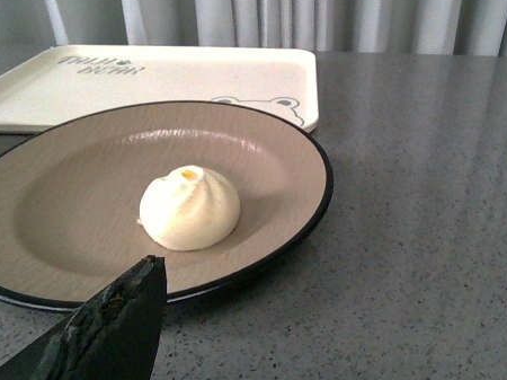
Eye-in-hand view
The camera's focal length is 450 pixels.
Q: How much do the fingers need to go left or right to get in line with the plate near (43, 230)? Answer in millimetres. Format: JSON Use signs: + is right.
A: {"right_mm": -163}
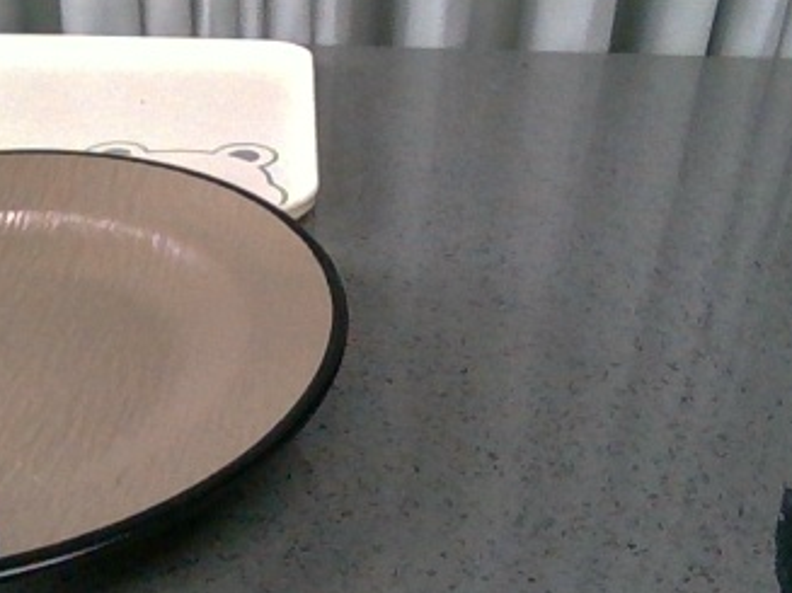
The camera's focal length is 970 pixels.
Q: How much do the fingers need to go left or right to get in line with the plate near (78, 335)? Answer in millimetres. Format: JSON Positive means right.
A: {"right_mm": -79}
